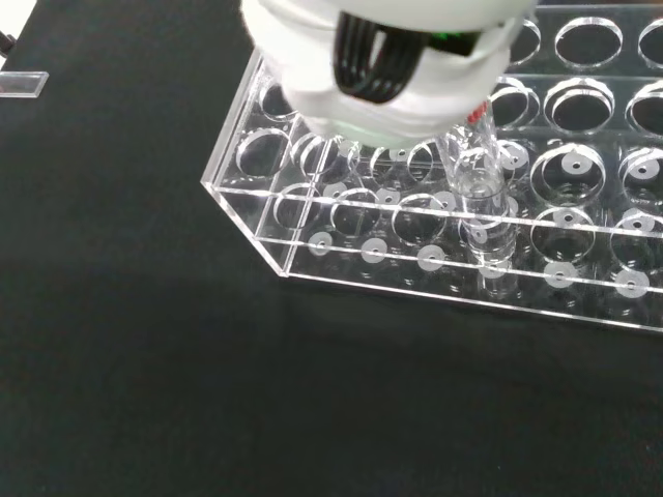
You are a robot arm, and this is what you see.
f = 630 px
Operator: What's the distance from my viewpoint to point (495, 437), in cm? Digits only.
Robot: 21.9
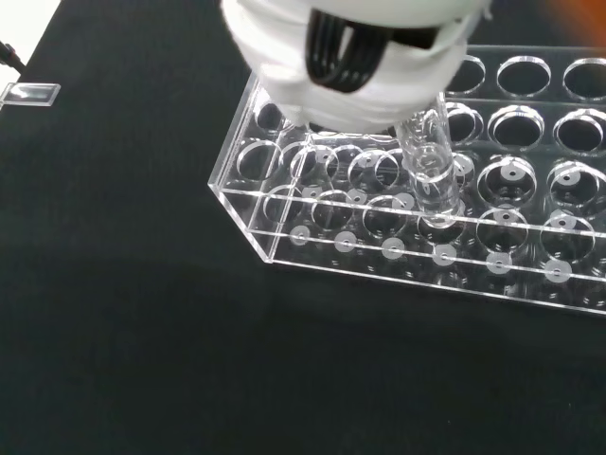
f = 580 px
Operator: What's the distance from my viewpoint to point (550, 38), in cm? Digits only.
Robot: 31.6
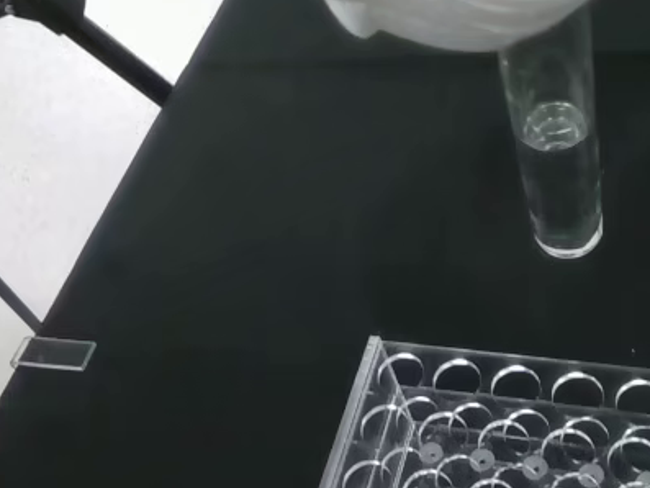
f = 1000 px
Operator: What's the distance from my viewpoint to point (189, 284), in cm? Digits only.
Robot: 57.0
